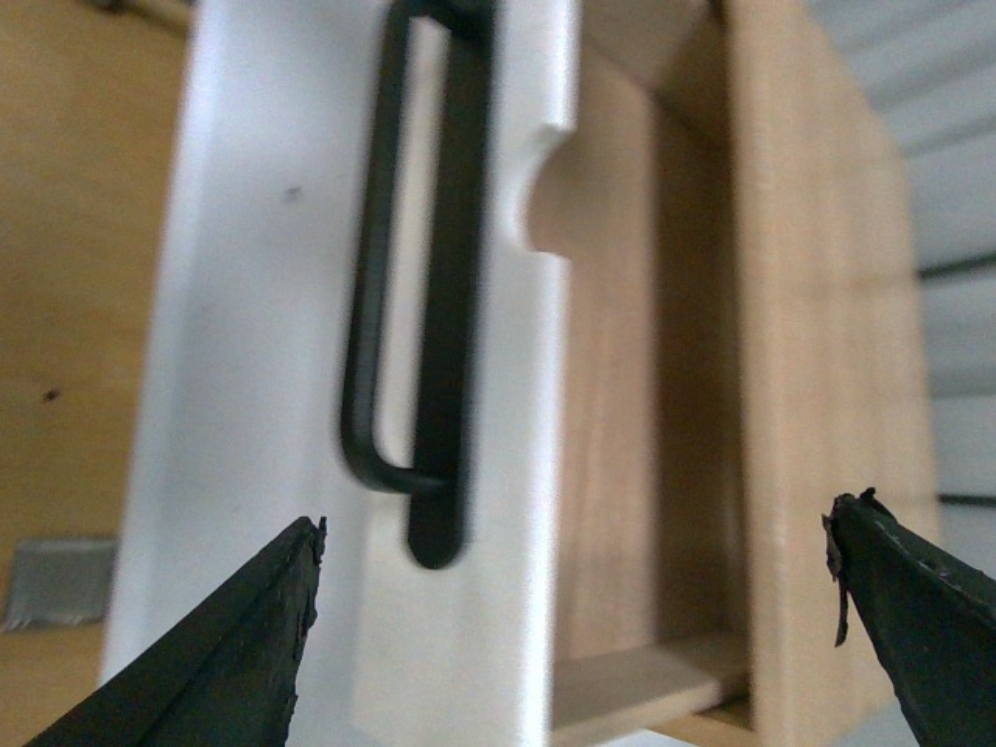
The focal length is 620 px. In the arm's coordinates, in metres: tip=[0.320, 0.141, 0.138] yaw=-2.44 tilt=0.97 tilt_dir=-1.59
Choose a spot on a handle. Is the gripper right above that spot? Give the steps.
Handle: pixel (433, 481)
Spot straight below the gripper: (128, 480)
Gap right in the picture: about 0.029 m
Gap up in the picture: about 0.004 m
Picture right, in the arm's axes = (cos(yaw), sin(yaw)) = (cos(-2.44), sin(-2.44)) = (-0.764, -0.645)
Picture up, in the arm's axes = (-sin(yaw), cos(yaw)) = (0.645, -0.764)
Move = gap right * picture right + gap up * picture up = 0.029 * (-0.764, -0.645) + 0.004 * (0.645, -0.764) = (-0.020, -0.022) m
Goal = tip + move = (0.320, 0.141) + (-0.020, -0.022) = (0.300, 0.119) m
Distance to move = sqrt((-0.020)^2 + (-0.022)^2) = 0.030 m
Lined up (within 0.02 m)? 0.030 >= 0.02, so no
